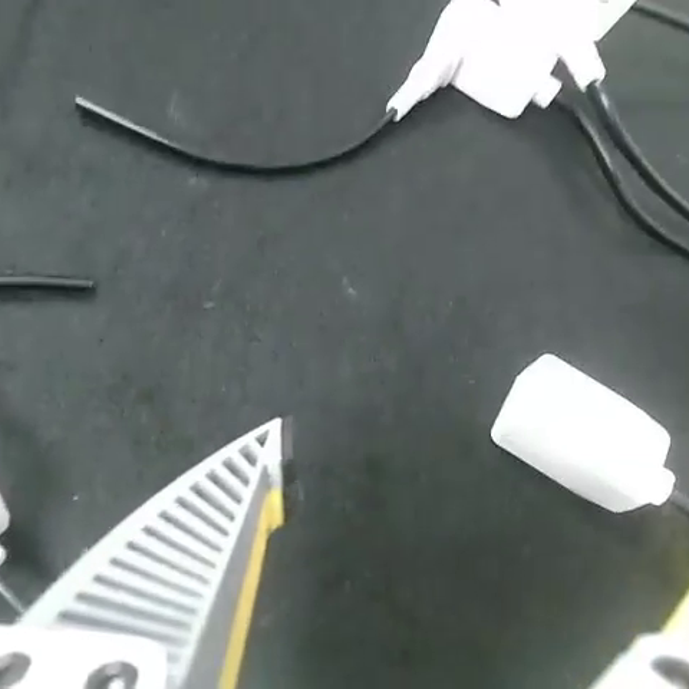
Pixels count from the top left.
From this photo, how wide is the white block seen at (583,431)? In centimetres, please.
Approx. 3.4 cm
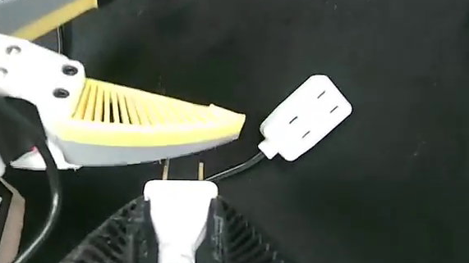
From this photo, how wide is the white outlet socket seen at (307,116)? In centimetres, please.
Approx. 3.3 cm
